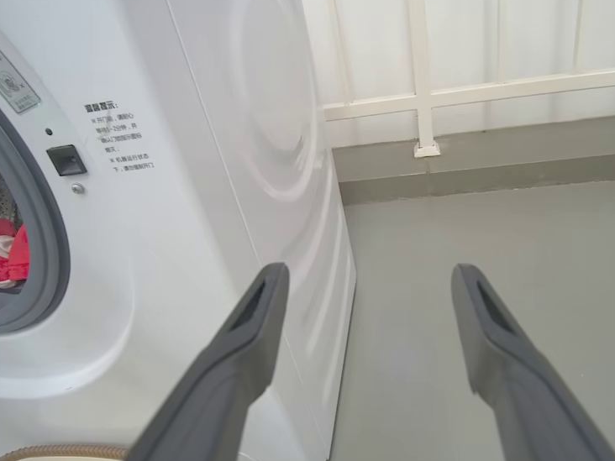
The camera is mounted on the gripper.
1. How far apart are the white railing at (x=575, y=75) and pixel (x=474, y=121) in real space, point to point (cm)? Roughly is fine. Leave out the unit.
27
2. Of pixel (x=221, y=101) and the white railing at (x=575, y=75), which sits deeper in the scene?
white railing at (x=575, y=75)
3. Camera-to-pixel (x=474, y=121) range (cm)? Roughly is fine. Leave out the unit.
109
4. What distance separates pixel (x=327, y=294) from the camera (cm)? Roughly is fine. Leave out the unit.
59
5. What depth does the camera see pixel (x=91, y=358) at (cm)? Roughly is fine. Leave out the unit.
44
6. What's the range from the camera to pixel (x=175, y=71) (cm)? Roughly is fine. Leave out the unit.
27
